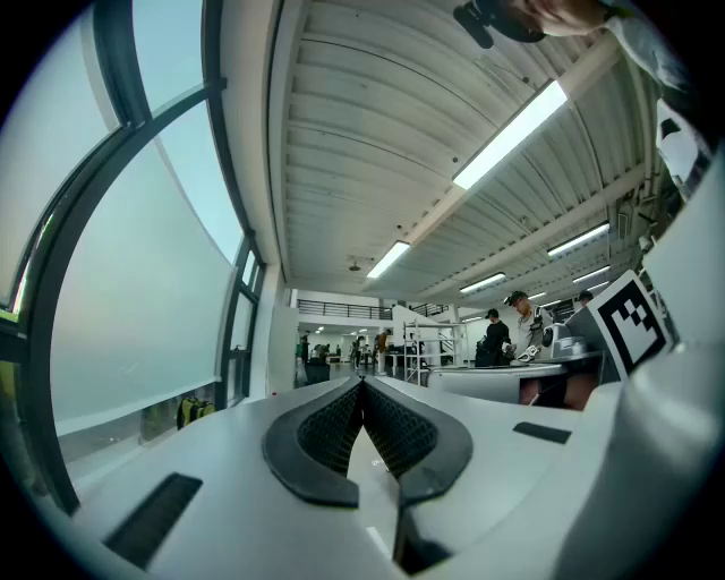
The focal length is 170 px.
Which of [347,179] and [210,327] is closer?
[210,327]

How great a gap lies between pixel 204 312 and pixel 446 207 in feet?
8.678

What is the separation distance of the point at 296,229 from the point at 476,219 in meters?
2.617

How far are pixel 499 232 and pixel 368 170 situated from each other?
2.256 m

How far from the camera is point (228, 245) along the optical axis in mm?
1534

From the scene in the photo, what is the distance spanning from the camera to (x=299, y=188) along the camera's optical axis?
5.603 ft

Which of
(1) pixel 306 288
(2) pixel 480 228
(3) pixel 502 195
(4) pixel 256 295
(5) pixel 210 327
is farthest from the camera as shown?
(1) pixel 306 288

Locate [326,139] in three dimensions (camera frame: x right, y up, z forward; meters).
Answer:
(-0.295, 1.358, 1.196)

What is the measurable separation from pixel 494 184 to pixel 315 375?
12.850ft

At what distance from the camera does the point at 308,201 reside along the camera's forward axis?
1.890 metres

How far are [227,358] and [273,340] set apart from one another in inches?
39.02

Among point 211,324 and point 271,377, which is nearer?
point 211,324

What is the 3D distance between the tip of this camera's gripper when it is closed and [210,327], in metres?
1.838

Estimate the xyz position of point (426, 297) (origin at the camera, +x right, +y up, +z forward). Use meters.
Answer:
(1.883, -0.108, 4.689)

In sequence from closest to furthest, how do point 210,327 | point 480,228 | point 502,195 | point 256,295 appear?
1. point 210,327
2. point 502,195
3. point 480,228
4. point 256,295

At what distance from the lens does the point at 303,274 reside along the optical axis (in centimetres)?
388.4

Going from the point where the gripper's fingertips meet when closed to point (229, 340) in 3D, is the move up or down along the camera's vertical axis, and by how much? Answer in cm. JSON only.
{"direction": "down", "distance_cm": 44.5}

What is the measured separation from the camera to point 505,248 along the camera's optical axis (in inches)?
101.05

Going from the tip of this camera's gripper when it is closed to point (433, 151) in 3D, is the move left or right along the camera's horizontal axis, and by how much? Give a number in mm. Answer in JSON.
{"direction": "right", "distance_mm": 666}

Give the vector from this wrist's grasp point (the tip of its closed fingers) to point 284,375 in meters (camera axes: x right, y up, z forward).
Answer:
(-1.144, -1.185, 2.211)

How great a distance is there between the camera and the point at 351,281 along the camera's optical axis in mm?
4260

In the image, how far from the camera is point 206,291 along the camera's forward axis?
118.6 centimetres

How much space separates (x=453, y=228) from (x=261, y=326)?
329.2 centimetres

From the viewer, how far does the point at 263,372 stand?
2.228 m

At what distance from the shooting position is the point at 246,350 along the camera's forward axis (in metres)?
2.139

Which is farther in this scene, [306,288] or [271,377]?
[306,288]

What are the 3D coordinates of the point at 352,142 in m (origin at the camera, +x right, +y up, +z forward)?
(-0.066, 1.342, 1.222)
